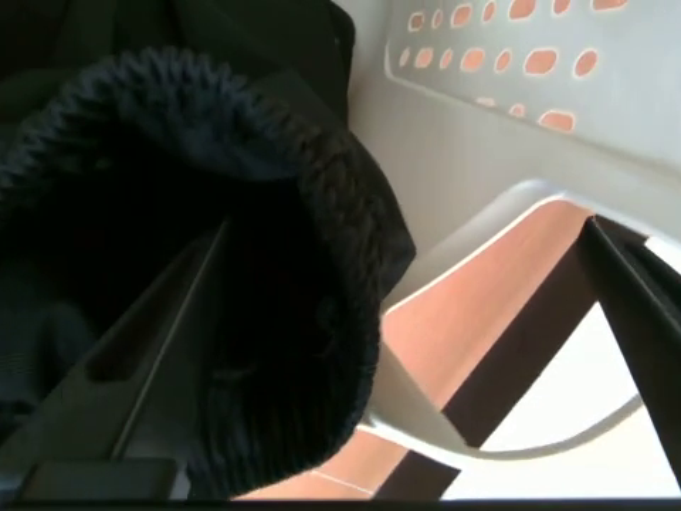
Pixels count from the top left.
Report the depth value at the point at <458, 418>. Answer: About 59.9 cm from the camera.
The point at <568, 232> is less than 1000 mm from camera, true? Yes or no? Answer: Yes
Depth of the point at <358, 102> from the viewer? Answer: Close to 39.7 cm.
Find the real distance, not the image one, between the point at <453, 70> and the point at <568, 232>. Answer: 35.9 cm
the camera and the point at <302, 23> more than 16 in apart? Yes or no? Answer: No
